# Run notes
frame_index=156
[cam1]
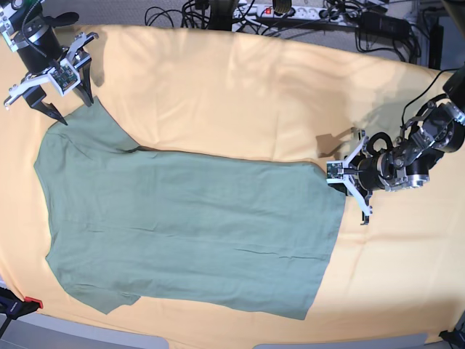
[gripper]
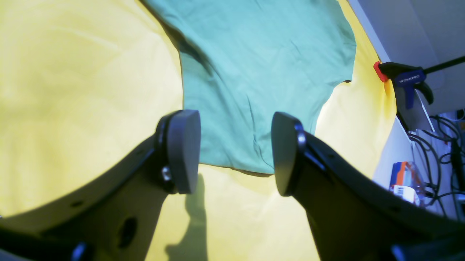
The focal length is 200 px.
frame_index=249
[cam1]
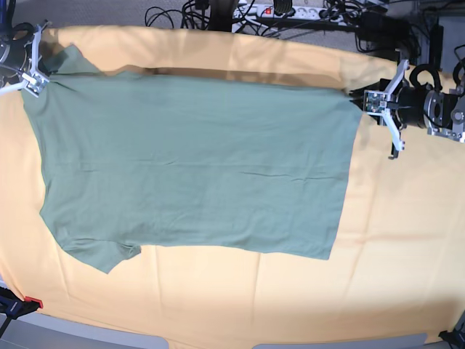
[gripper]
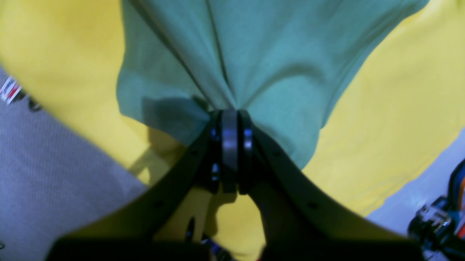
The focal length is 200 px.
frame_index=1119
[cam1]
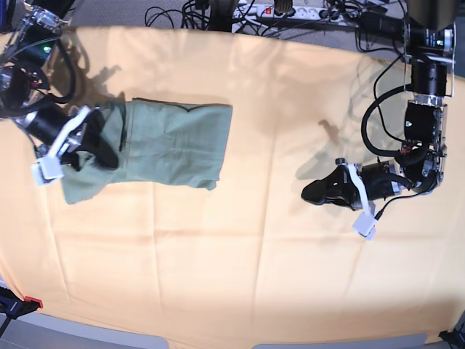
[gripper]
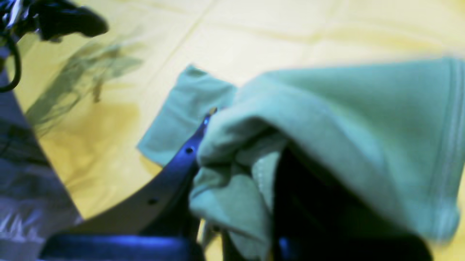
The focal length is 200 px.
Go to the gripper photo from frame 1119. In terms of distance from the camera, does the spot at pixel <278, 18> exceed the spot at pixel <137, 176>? Yes.
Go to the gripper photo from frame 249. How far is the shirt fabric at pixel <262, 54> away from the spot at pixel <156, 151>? 10.6 centimeters.
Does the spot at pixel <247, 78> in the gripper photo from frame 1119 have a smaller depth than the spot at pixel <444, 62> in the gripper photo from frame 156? Yes.
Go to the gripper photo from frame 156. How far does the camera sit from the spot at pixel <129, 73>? 20.7 centimeters.
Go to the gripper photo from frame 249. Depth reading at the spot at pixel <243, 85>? 13.5 centimeters.
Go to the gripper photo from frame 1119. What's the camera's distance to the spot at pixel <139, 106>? 34.1 centimeters.
